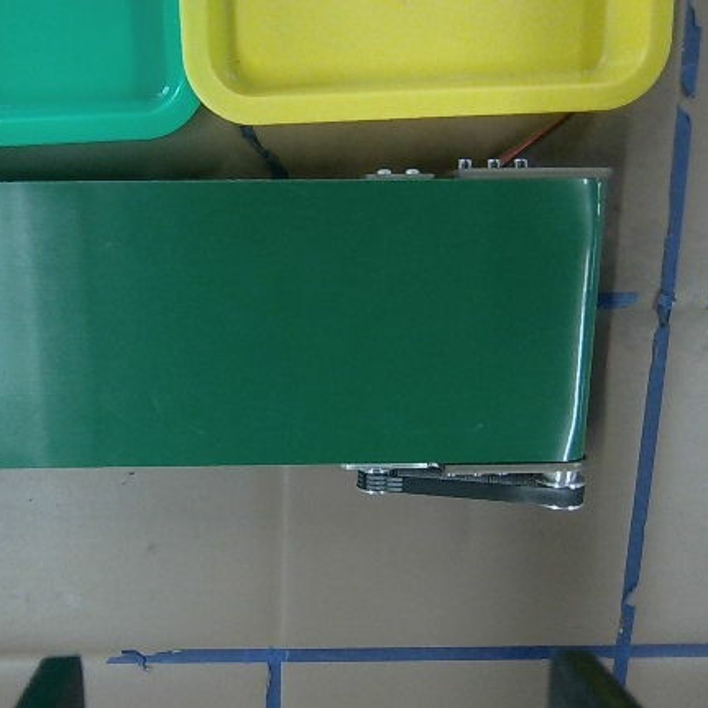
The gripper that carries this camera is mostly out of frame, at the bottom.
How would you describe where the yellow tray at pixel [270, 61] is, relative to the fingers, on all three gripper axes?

left 5 mm, up 220 mm, forward 289 mm

